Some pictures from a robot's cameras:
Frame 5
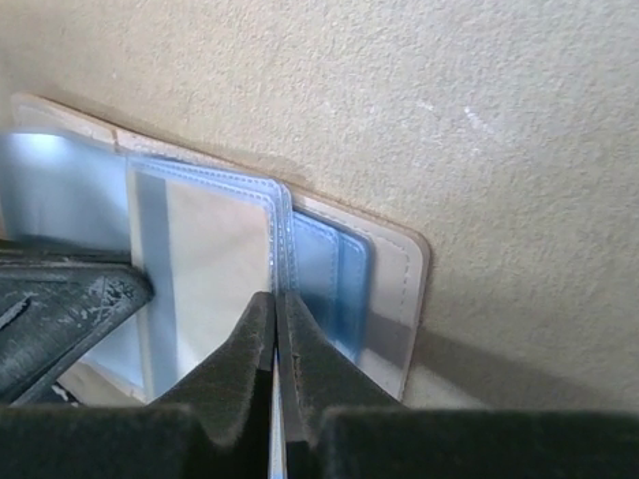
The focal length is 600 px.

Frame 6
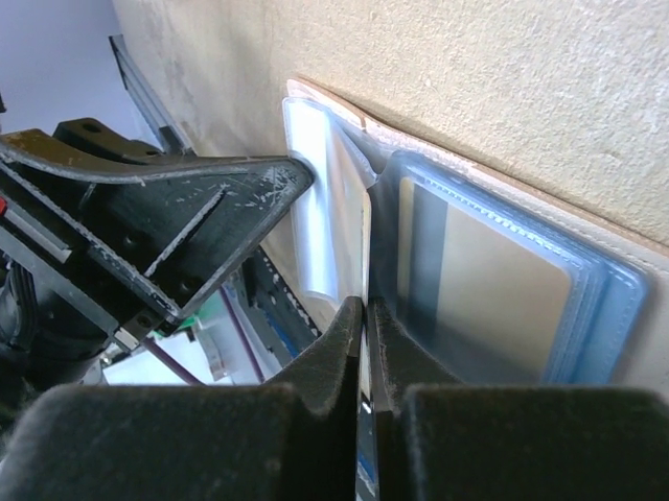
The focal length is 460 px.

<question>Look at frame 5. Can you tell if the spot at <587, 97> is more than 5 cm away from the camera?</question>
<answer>yes</answer>
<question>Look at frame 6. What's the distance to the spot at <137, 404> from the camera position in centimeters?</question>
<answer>It's roughly 3.4 cm from the lens.</answer>
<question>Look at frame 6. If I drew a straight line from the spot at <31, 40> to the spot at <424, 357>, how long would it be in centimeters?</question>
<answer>Around 61.7 cm, point to point.</answer>
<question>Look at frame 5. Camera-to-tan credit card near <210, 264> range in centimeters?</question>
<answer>Close to 16.8 cm.</answer>
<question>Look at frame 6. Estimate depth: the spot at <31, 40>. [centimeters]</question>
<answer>Depth: 52.9 cm.</answer>
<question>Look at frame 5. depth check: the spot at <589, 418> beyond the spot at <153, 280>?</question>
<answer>no</answer>
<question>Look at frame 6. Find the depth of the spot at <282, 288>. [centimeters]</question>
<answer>Depth: 30.6 cm.</answer>
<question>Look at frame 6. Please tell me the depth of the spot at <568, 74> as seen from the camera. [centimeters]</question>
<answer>8.0 cm.</answer>
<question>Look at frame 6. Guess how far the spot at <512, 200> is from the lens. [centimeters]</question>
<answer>Roughly 10.2 cm from the viewpoint.</answer>
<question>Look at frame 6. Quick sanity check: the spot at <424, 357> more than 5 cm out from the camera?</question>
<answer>yes</answer>
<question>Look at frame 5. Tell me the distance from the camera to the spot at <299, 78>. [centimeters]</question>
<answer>13.2 cm.</answer>
